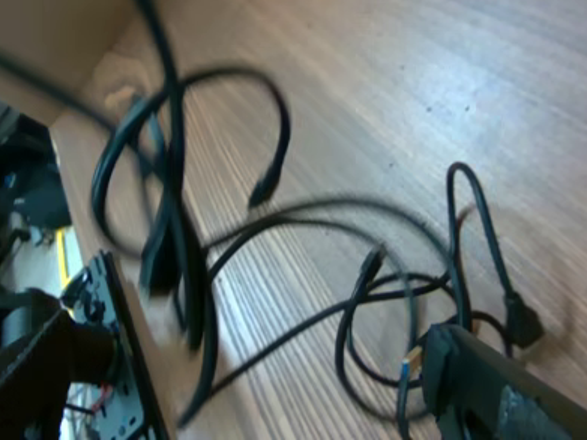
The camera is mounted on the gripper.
The separation between the fingertips and the small plug at (524, 328) measures twelve inches.
